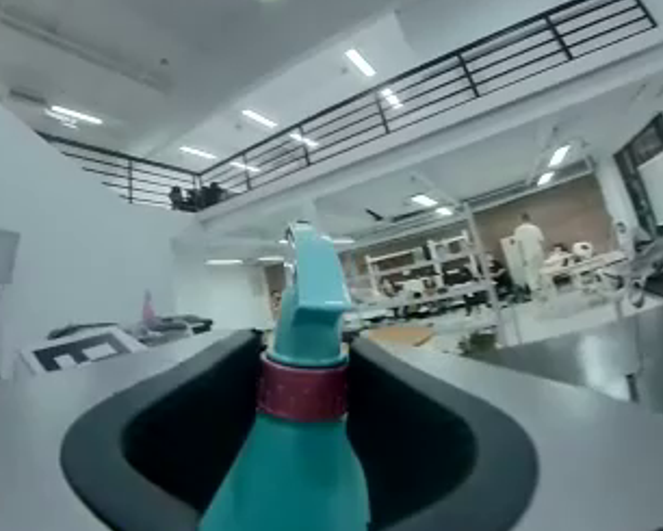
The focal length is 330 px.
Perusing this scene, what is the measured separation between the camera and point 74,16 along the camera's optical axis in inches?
117.78

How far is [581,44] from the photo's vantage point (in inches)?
109.58

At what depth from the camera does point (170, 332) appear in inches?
65.81

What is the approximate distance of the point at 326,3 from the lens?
3743 millimetres

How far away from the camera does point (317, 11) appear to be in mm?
3825

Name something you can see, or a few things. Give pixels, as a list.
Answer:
- pink collar [304,391]

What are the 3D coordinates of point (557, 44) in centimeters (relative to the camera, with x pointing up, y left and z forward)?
(243.9, -281.6, 291.1)

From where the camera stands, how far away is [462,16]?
3.493 meters

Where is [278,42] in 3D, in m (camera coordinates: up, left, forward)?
(3.357, 0.792, 4.150)

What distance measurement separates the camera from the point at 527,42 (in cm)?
307.8

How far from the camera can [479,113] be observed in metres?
3.249
